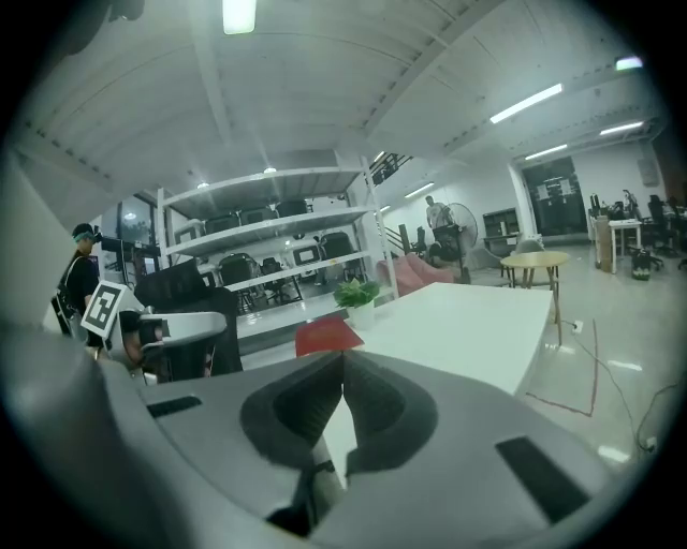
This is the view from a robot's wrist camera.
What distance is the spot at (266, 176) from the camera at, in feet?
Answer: 4
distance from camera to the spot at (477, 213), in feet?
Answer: 11
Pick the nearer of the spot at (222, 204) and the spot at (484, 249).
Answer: spot at (222, 204)
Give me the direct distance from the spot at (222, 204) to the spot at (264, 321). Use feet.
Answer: 4
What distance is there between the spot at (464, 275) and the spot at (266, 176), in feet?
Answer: 7
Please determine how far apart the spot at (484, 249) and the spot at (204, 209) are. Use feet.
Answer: 10
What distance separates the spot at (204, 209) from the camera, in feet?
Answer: 4
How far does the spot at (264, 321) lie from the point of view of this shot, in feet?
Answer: 4
